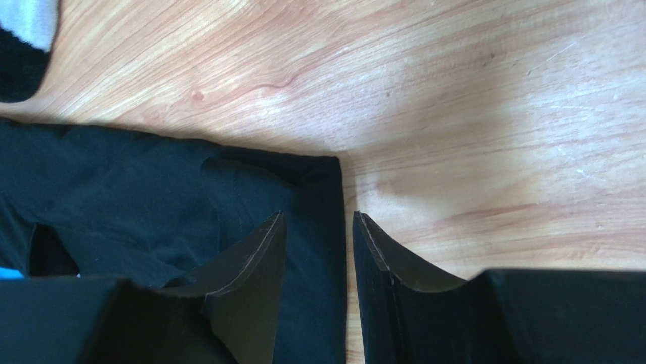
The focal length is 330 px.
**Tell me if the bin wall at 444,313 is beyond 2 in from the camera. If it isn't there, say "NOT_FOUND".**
NOT_FOUND

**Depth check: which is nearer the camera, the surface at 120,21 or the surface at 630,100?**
Between the surface at 120,21 and the surface at 630,100, the one closer to the camera is the surface at 630,100.

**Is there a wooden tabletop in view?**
Yes

